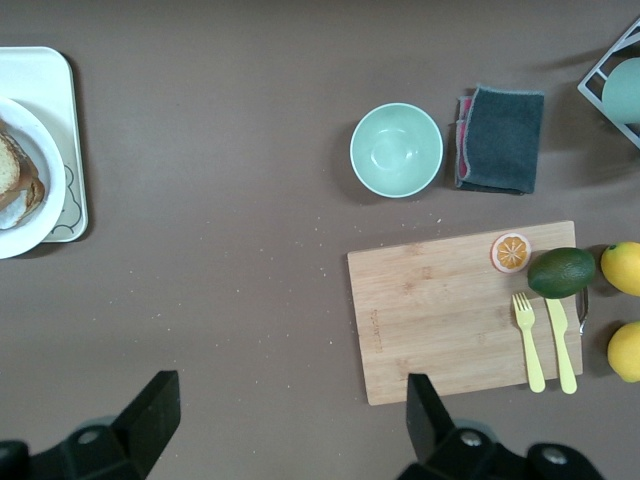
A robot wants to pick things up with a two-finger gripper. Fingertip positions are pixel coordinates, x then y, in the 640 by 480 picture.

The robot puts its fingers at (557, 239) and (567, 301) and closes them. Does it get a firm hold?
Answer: Yes

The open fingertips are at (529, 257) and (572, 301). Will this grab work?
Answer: Yes

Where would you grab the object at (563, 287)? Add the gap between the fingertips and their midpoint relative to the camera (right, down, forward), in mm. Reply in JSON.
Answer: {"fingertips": [[553, 303], [567, 242]], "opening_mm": 85, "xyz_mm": [326, 43, 524]}

